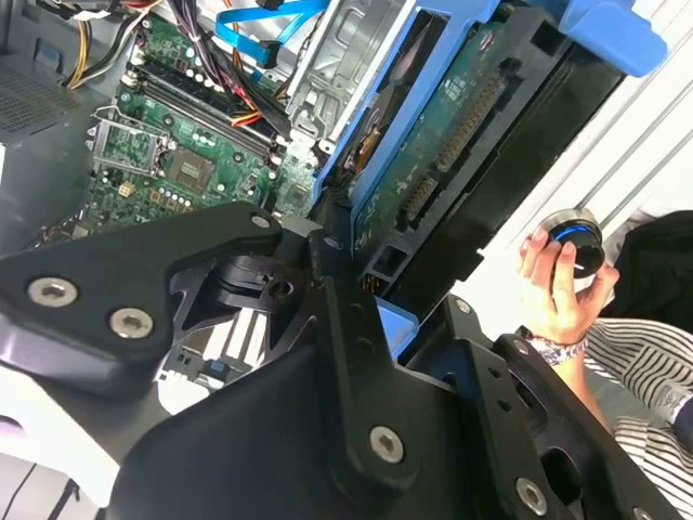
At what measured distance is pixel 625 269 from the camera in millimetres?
729

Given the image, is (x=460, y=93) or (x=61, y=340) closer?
(x=61, y=340)

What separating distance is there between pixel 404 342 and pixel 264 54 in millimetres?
181

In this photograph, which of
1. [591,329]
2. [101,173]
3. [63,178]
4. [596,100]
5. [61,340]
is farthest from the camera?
[591,329]

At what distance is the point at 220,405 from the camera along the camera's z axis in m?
0.064

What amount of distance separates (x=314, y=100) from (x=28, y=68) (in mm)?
301

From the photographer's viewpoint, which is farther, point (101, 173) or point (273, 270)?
point (101, 173)

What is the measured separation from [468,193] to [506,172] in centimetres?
1.0

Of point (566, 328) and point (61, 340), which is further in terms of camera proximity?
point (566, 328)

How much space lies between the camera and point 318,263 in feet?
0.356

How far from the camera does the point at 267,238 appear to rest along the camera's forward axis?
10.5cm

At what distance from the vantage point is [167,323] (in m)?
0.068

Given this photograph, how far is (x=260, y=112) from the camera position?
1.121 ft

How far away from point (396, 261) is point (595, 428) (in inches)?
2.45

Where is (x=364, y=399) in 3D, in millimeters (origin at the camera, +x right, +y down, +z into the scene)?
(3, 22, 68)

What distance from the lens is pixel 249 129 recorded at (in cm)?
41.3

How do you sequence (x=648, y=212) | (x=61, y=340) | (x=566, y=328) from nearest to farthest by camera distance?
(x=61, y=340) < (x=566, y=328) < (x=648, y=212)

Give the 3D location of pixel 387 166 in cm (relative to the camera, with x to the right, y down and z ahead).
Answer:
(1.4, -2.9, 13.7)

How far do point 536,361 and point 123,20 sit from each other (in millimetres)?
433

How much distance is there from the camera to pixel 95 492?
6.0cm

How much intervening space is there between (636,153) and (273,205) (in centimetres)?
38.2

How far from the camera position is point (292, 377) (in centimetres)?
7.5

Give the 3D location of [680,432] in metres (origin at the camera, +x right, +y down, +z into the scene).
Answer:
(0.507, 0.264, 0.641)
